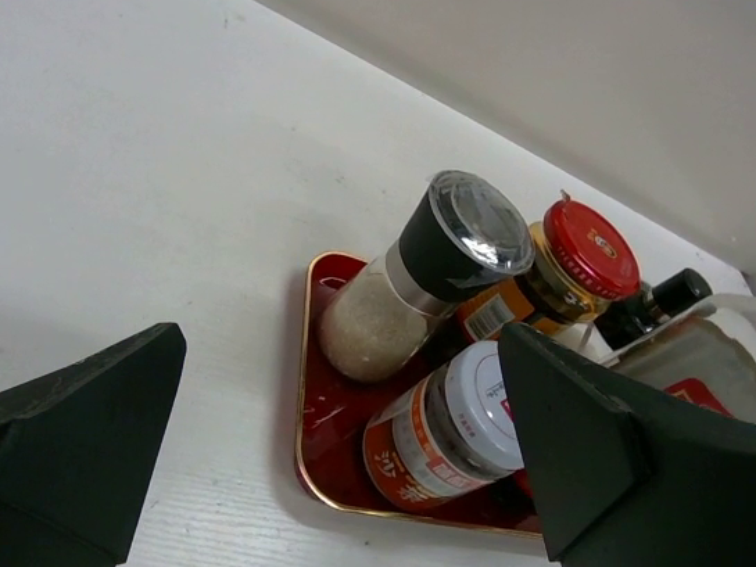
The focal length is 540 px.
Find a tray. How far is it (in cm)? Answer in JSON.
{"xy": [336, 406], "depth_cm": 31.7}
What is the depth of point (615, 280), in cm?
28.7
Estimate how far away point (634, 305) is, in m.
0.330
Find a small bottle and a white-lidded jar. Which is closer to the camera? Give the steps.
Small bottle: pixel (630, 319), depth: about 32.8 cm
White-lidded jar: pixel (444, 441), depth: about 25.0 cm
Depths: 25.0 < 32.8
Closer: white-lidded jar
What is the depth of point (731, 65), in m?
0.597
